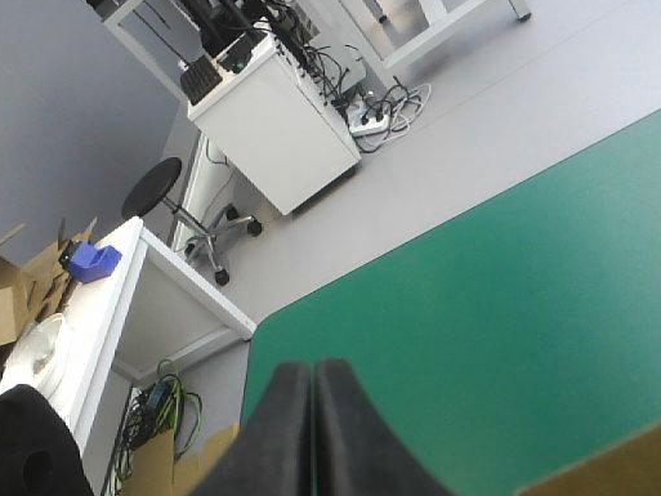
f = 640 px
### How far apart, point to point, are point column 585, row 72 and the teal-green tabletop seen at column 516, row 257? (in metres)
Around 1.80 m.

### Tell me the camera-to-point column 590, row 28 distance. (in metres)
Point column 590, row 28 sits about 2.27 m away.

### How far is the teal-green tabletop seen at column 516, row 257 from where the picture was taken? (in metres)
Approximately 0.57 m.

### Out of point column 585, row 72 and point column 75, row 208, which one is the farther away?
point column 75, row 208

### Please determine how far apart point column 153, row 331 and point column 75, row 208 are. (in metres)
Close to 1.26 m.

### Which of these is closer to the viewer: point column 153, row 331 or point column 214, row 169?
The closer one is point column 153, row 331.

